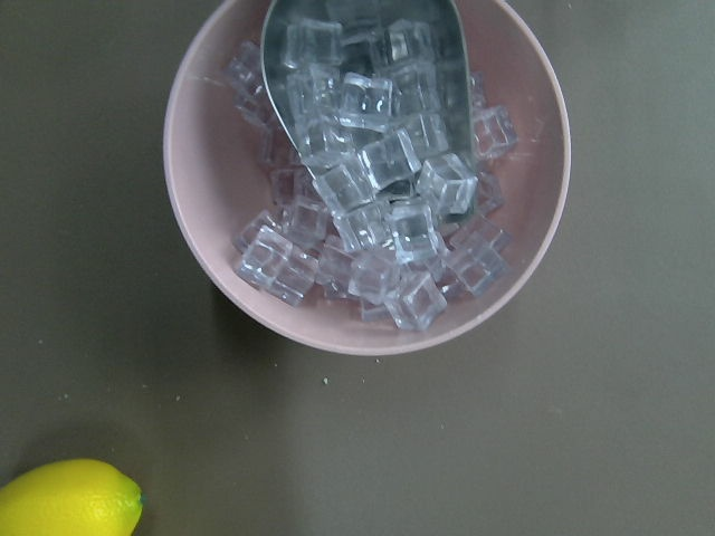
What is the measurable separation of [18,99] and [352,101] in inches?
9.48

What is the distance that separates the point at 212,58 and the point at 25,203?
0.584ft

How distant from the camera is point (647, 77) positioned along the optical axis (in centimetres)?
35.7

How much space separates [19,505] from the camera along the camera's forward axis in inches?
11.25

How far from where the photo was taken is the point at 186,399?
1.131ft

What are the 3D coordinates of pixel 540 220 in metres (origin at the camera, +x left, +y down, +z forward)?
(-0.094, -0.024, 0.268)

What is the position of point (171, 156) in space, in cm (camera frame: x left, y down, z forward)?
(9.1, -5.3, 25.2)

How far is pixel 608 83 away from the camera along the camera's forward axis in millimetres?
356

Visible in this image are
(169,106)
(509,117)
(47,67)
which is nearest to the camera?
(169,106)

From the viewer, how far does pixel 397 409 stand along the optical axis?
0.349m

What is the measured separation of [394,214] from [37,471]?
259 mm

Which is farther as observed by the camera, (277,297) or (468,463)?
(468,463)

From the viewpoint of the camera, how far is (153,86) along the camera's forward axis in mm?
346

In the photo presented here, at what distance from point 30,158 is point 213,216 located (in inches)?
6.24

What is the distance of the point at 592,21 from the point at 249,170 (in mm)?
257

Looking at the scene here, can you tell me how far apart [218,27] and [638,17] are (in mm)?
288

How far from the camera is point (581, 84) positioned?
35.6 centimetres

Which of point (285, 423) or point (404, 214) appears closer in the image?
point (404, 214)

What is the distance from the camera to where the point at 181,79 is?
9.86 inches

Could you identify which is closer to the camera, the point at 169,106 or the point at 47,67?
the point at 169,106

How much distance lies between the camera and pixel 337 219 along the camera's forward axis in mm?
269

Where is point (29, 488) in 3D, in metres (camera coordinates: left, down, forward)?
(0.187, 0.126, 0.291)

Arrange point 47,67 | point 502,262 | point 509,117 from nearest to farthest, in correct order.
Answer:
point 502,262 → point 509,117 → point 47,67
